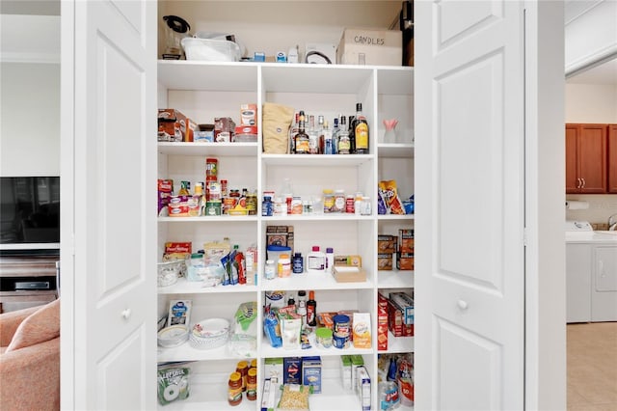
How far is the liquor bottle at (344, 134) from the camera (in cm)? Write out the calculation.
Edge pixels: (344, 115), (343, 154)
True size ≈ 22.0 cm
Size in the image = √((344 − 343)² + (154 − 115)²) = 39 px
Focal length ≈ 270 px
Depth = focal length × true size / size in the image = 270 × 22.0 / 39 = 152.3 cm
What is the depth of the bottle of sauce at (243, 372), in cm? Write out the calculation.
Edge pixels: (248, 361), (243, 390)
True size ≈ 18.3 cm
Size in the image = √((248 − 243)² + (390 − 361)²) = 29 px
Depth = focal length × true size / size in the image = 270 × 18.3 / 29 = 170.4 cm
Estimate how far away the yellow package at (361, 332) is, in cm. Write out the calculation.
Edge pixels: (362, 312), (361, 348)
True size ≈ 20.3 cm
Size in the image = √((362 − 361)² + (348 − 312)²) = 36 px
Depth = focal length × true size / size in the image = 270 × 20.3 / 36 = 152.2 cm
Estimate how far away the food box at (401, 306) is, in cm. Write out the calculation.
Edge pixels: (391, 292), (413, 324)
True size ≈ 23.2 cm
Size in the image = √((413 − 391)² + (324 − 292)²) = 39 px
Depth = focal length × true size / size in the image = 270 × 23.2 / 39 = 160.6 cm
